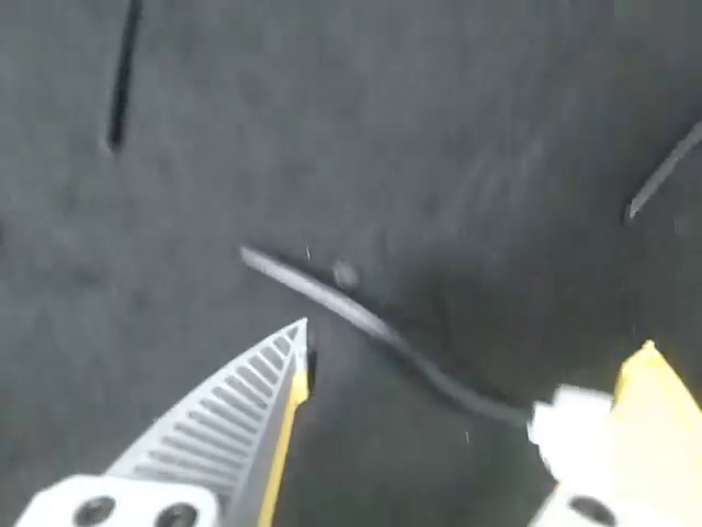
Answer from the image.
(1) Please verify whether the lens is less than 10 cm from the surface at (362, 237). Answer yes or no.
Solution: No.
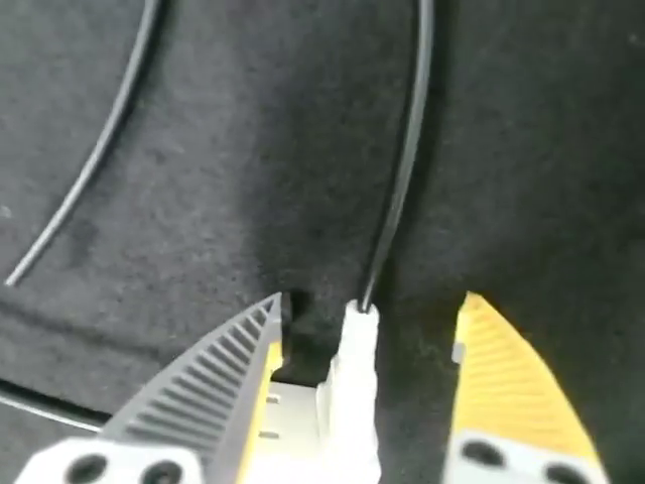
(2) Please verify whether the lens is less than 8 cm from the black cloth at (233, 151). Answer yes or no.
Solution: No.
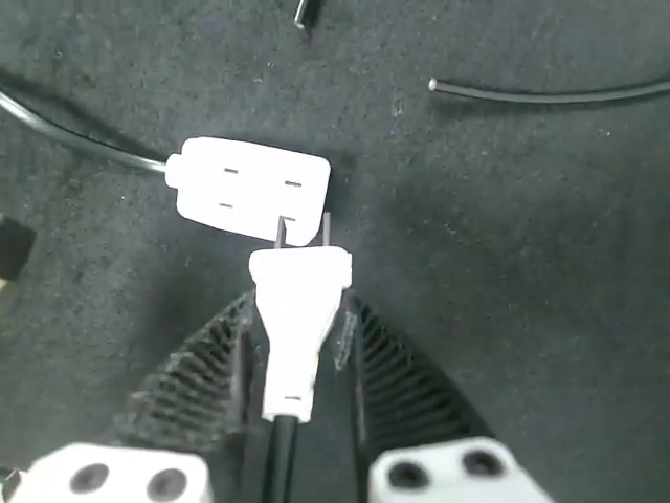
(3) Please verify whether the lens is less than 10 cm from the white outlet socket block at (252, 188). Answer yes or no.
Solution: No.
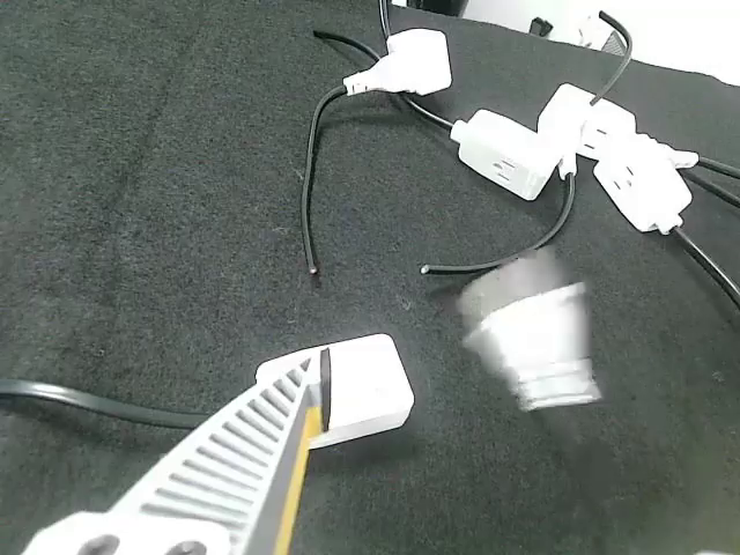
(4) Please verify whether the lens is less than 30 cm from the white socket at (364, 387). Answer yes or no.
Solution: Yes.
